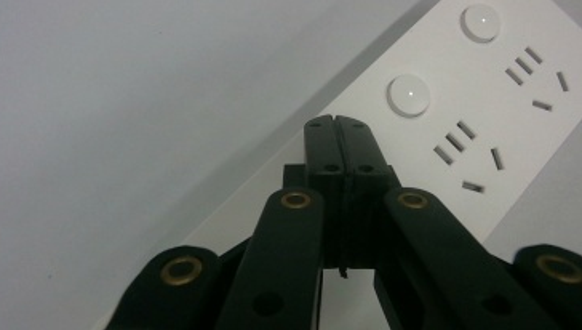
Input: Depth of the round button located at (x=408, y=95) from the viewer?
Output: Looks like 11.8cm.
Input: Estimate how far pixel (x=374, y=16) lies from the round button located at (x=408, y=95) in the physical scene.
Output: approx 6.1cm
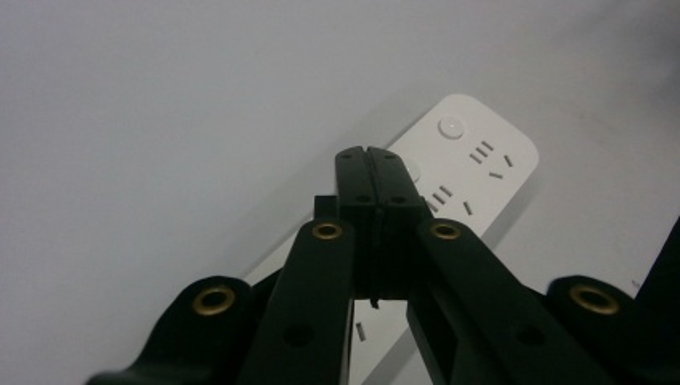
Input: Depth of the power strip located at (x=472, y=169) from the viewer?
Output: Looks like 19.8cm.
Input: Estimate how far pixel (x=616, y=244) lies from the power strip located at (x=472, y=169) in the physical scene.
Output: approx 11.2cm
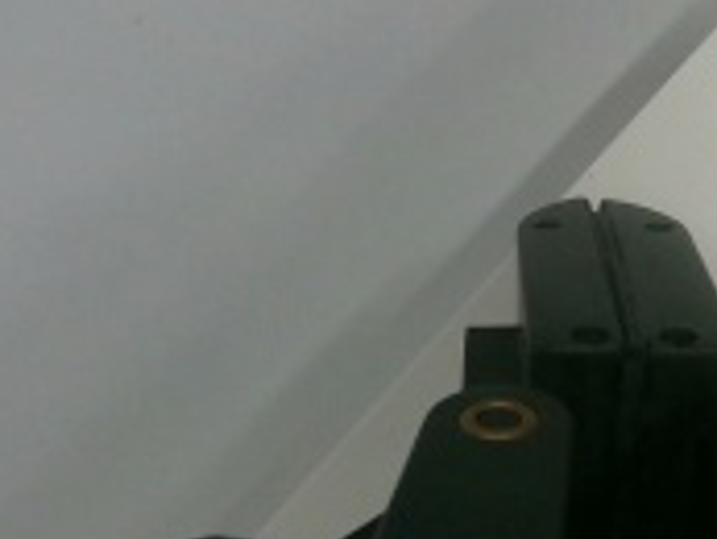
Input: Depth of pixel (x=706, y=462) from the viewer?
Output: Looks like 7.3cm.
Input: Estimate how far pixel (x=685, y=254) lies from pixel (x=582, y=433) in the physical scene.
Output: approx 2.6cm
